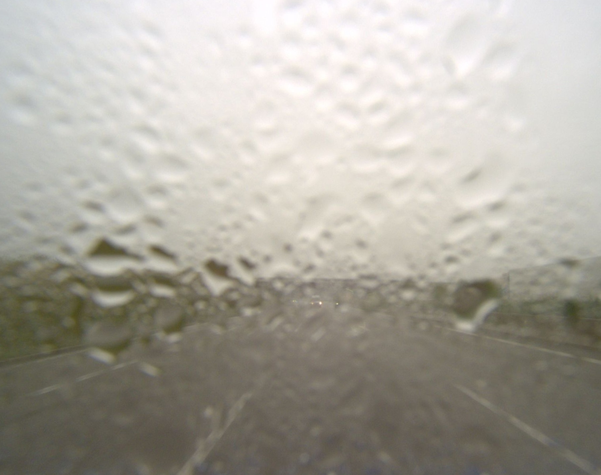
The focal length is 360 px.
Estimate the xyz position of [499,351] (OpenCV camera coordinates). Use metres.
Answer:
(5.76, 3.25, 9.76)

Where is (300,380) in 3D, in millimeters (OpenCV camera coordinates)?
(-7, 2958, 7148)

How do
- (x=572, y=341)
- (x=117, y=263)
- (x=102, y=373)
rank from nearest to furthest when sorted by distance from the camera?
(x=102, y=373) < (x=572, y=341) < (x=117, y=263)

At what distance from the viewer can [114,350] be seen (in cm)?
1349

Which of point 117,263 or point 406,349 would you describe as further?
point 117,263

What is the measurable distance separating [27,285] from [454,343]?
23.1m

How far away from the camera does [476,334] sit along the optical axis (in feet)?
47.0

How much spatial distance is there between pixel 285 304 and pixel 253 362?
6.06 metres

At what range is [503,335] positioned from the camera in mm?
13162

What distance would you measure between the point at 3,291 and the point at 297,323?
1605cm

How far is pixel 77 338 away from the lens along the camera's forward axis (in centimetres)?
1861

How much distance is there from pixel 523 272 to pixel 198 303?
1357 inches

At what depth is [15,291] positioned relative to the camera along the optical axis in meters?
19.8

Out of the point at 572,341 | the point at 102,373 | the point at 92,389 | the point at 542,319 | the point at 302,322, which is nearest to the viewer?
the point at 92,389

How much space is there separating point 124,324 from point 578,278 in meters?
31.7

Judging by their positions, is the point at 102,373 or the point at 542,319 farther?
the point at 542,319

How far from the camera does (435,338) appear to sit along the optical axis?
13.4 m

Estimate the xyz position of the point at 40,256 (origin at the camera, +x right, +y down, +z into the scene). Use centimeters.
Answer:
(-2474, 202, 3618)

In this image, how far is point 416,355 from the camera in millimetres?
9699

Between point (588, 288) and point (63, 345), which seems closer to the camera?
point (63, 345)

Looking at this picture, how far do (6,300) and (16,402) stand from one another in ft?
48.9

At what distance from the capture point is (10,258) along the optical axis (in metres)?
33.2

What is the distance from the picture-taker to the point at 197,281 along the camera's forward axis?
58.7 metres
